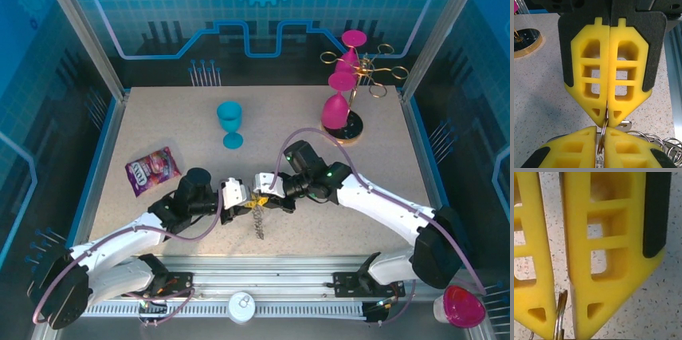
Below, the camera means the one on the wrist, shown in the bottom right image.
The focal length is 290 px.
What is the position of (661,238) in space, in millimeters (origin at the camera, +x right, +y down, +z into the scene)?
(17, -5, 82)

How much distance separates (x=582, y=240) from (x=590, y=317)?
0.02 metres

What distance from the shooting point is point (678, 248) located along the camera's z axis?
0.31 metres

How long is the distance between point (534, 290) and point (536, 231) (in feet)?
0.06

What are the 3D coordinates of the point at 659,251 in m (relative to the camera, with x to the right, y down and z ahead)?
(0.016, -0.001, 0.083)

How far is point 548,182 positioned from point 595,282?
25.1cm

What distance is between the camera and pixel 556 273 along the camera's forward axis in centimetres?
27.5

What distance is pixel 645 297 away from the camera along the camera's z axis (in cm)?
28.5

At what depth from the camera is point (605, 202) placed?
0.251 feet

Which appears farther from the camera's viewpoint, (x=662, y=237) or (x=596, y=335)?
(x=596, y=335)

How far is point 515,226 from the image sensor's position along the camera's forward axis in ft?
0.26

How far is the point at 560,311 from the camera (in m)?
0.09

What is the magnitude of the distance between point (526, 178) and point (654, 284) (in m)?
0.24

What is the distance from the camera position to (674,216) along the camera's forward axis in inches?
12.93

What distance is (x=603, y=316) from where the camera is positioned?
8.8 centimetres

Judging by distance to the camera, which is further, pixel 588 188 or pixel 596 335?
pixel 596 335

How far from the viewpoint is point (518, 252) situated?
77mm

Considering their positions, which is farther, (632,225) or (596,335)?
(596,335)

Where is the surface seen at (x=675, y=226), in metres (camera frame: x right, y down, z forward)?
(0.081, -0.031, 0.324)

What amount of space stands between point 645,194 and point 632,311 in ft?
0.69
